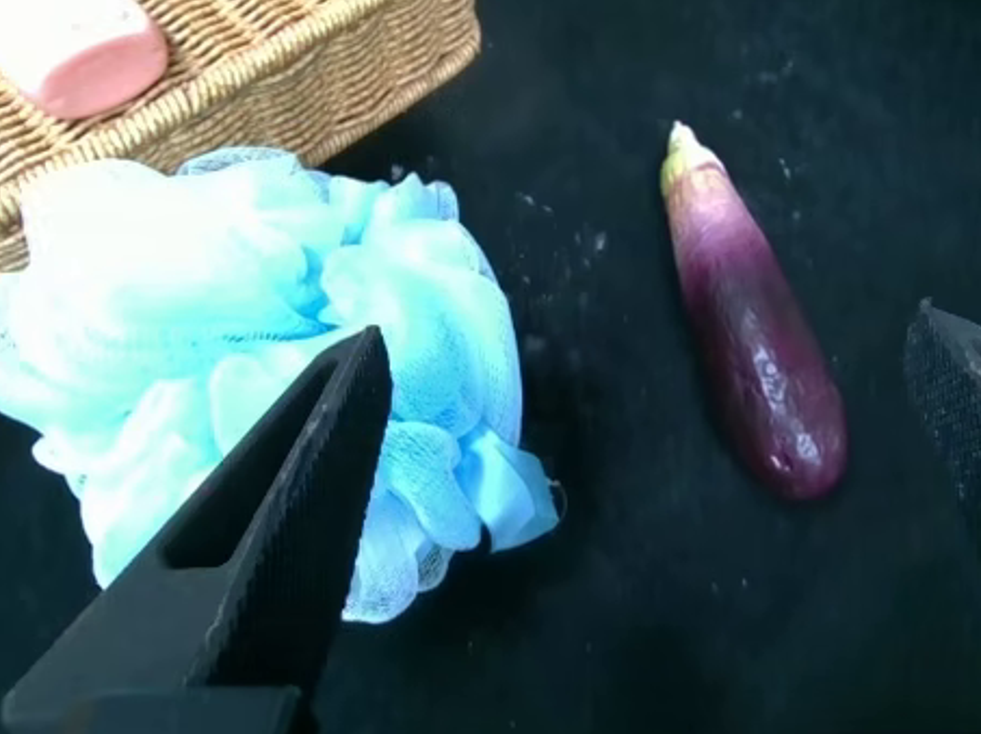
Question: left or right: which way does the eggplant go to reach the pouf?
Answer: Left

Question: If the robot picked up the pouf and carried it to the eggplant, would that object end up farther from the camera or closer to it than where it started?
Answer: Farther

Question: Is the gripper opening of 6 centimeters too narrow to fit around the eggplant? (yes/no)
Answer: No

